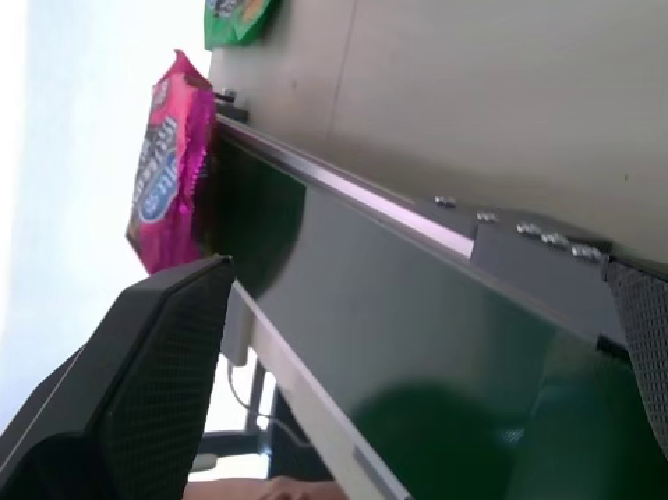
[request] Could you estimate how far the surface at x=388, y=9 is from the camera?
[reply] 13.3 inches
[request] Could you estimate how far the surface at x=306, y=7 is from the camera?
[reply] 17.6 inches
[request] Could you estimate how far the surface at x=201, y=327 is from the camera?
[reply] 3.4 inches
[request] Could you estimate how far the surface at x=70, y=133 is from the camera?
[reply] 34.0 inches
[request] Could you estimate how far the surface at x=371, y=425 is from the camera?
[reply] 8.0 inches
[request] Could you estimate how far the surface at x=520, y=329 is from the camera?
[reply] 5.6 inches
